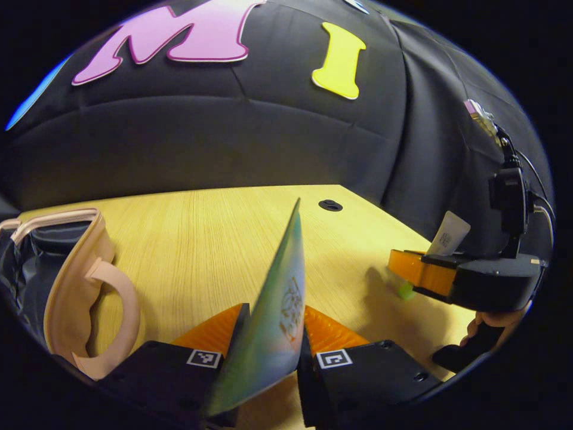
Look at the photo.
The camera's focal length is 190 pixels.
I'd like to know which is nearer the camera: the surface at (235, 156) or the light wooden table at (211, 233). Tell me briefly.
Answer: The light wooden table at (211, 233), it seems.
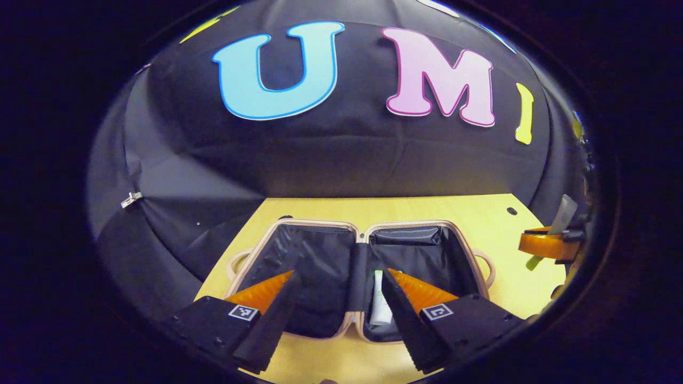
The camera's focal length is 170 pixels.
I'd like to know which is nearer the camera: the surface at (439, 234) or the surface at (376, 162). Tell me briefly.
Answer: The surface at (439, 234), it seems.
